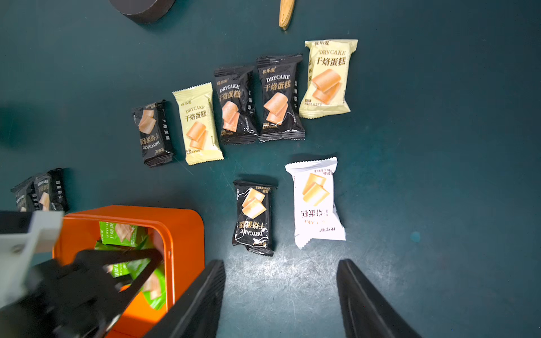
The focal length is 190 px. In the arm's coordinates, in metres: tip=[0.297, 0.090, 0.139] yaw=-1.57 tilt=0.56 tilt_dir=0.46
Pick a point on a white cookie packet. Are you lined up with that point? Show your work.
White cookie packet: at (318, 223)
Going straight down, the gripper lands at: (301, 220)
Gap right in the image ≈ 0.018 m
Gap up in the image ≈ -0.002 m
Image right, in the arm's axes = (cos(yaw), sin(yaw)) = (cos(-1.57), sin(-1.57)) = (0.001, -1.000)
Image up, in the arm's axes = (-sin(yaw), cos(yaw)) = (1.000, 0.001)
Move = gap right × image right + gap up × image up = 0.018 × (0.001, -1.000) + (-0.002) × (1.000, 0.001) = (-0.002, -0.018) m
Target = tip + move = (0.297, 0.090) + (-0.002, -0.018) = (0.295, 0.072) m
Length of the move = √((-0.002)² + (-0.018)²) = 0.018 m
Lined up (within 0.02 m)? 0.018 < 0.02, so yes
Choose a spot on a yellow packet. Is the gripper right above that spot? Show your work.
Yellow packet: at (194, 99)
Going straight down, the gripper lands at: (301, 220)
Gap right in the image ≈ -0.138 m
Gap up in the image ≈ 0.137 m
Image right, in the arm's axes = (cos(yaw), sin(yaw)) = (cos(-1.57), sin(-1.57)) = (0.001, -1.000)
Image up, in the arm's axes = (-sin(yaw), cos(yaw)) = (1.000, 0.001)
Move = gap right × image right + gap up × image up = -0.138 × (0.001, -1.000) + 0.137 × (1.000, 0.001) = (0.137, 0.138) m
Target = tip + move = (0.297, 0.090) + (0.137, 0.138) = (0.434, 0.228) m
Length of the move = √(0.137² + 0.138²) = 0.194 m
Lined up (within 0.02 m)? 0.194 ≥ 0.02, so no
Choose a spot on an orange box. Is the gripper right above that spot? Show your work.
Orange box: at (177, 224)
Going straight down, the gripper lands at: (301, 220)
Gap right in the image ≈ -0.142 m
Gap up in the image ≈ -0.009 m
Image right, in the arm's axes = (cos(yaw), sin(yaw)) = (cos(-1.57), sin(-1.57)) = (0.001, -1.000)
Image up, in the arm's axes = (-sin(yaw), cos(yaw)) = (1.000, 0.001)
Move = gap right × image right + gap up × image up = -0.142 × (0.001, -1.000) + (-0.009) × (1.000, 0.001) = (-0.009, 0.142) m
Target = tip + move = (0.297, 0.090) + (-0.009, 0.142) = (0.288, 0.232) m
Length of the move = √((-0.009)² + 0.142²) = 0.142 m
Lined up (within 0.02 m)? 0.142 ≥ 0.02, so no
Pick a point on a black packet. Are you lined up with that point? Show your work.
Black packet: at (277, 68)
Going straight down, the gripper lands at: (301, 220)
Gap right in the image ≈ -0.027 m
Gap up in the image ≈ 0.158 m
Image right, in the arm's axes = (cos(yaw), sin(yaw)) = (cos(-1.57), sin(-1.57)) = (0.001, -1.000)
Image up, in the arm's axes = (-sin(yaw), cos(yaw)) = (1.000, 0.001)
Move = gap right × image right + gap up × image up = -0.027 × (0.001, -1.000) + 0.158 × (1.000, 0.001) = (0.158, 0.027) m
Target = tip + move = (0.297, 0.090) + (0.158, 0.027) = (0.455, 0.117) m
Length of the move = √(0.158² + 0.027²) = 0.160 m
Lined up (within 0.02 m)? 0.160 ≥ 0.02, so no
